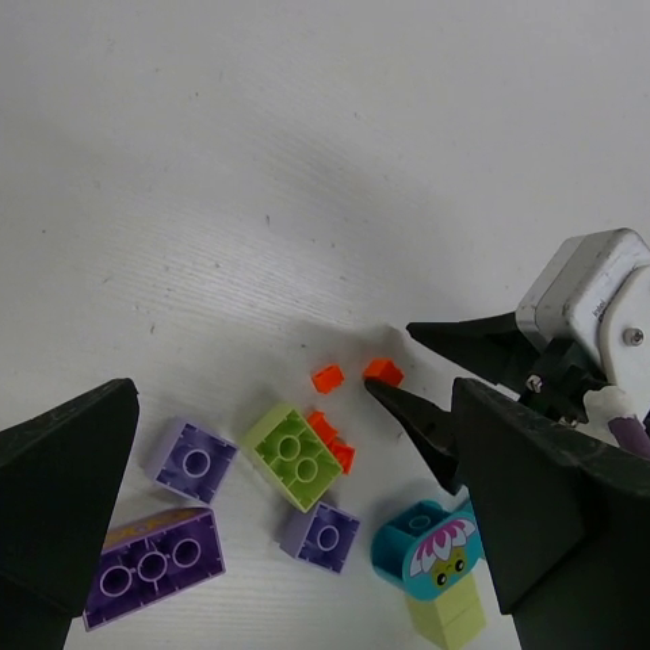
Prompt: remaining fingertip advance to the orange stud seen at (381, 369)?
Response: about 10 centimetres

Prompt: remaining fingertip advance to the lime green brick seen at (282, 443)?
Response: about 5 centimetres

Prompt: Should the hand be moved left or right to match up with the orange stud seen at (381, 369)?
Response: right

